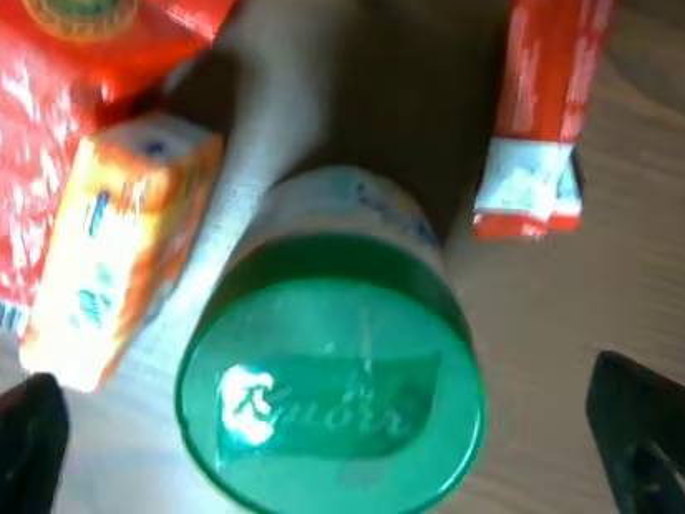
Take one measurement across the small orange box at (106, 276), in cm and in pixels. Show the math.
True size ≈ 8.4 cm
Opposite edges: (68, 385), (164, 115)
Size in pixels = sqrt((164 - 68)^2 + (385 - 115)^2) = 287 px
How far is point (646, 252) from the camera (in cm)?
18.2
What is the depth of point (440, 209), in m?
0.18
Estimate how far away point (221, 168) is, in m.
0.18
